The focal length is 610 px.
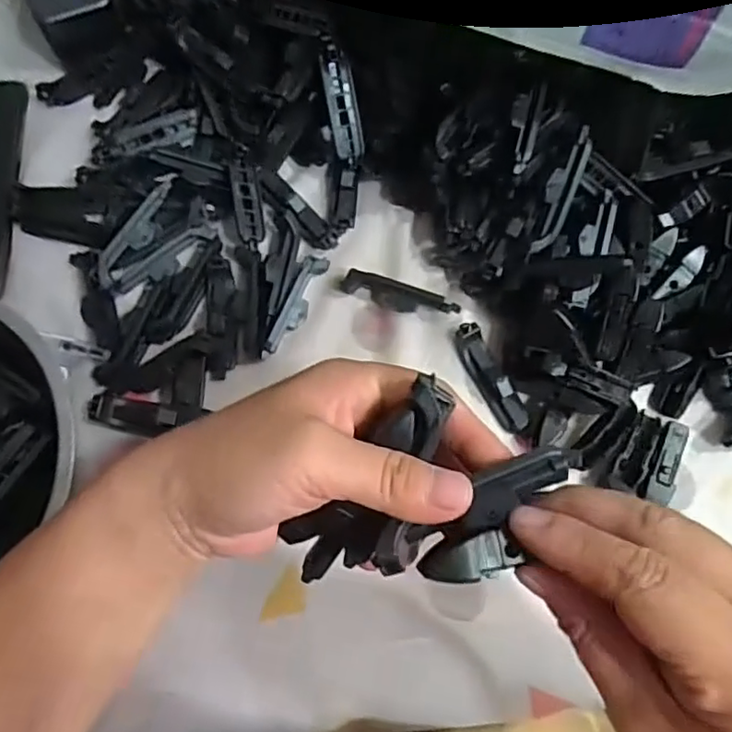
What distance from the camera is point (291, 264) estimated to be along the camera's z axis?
388 mm

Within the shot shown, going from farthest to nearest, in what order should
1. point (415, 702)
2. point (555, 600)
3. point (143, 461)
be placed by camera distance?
1. point (415, 702)
2. point (143, 461)
3. point (555, 600)

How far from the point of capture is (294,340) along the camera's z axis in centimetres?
38.3

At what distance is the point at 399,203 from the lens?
0.418 m

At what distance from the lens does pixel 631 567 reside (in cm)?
16.9

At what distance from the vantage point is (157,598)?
8.77 inches

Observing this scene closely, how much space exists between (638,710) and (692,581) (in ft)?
0.140

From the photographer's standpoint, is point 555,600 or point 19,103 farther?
point 19,103

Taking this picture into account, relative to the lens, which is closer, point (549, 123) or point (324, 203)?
point (549, 123)

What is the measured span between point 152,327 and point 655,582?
1.029ft

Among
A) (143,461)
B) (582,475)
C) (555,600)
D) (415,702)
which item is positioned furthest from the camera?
(582,475)

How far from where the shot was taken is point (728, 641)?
0.156 metres

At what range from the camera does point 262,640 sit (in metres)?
0.335

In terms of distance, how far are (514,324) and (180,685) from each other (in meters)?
0.276

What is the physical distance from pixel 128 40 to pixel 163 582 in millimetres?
386

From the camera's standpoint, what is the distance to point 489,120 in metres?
0.360

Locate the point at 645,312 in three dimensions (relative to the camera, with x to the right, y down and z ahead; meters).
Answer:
(0.159, -0.031, 0.347)

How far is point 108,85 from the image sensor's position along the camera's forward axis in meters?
0.431

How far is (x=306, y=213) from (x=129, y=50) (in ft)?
0.587

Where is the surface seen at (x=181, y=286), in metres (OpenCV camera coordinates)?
(-0.117, -0.051, 0.388)

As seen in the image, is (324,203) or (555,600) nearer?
(555,600)

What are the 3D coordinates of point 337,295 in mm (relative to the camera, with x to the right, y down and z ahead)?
(-18, -46, 397)

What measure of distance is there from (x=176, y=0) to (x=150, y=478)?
35.4cm
